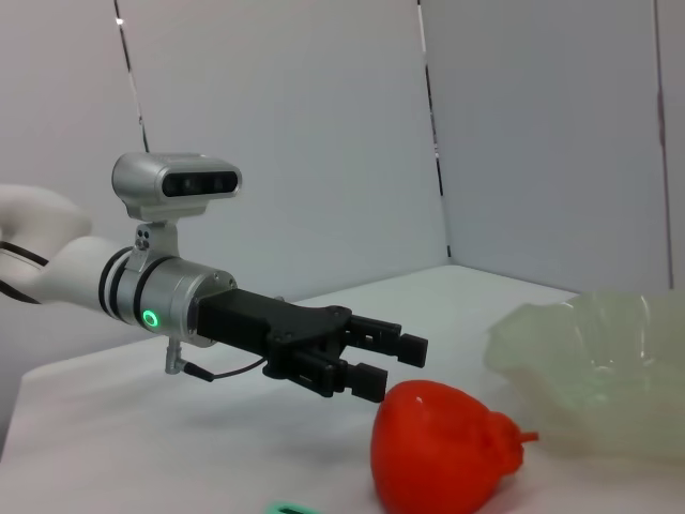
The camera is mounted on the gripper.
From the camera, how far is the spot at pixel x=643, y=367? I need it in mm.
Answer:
503 mm
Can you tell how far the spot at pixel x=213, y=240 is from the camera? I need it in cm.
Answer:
85.7 cm
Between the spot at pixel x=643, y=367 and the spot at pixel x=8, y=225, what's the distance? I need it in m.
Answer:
0.498 m
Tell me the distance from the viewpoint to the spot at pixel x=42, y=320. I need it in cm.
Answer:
79.5 cm
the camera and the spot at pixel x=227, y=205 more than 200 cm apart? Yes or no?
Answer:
no
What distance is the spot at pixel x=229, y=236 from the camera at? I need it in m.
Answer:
0.864 m
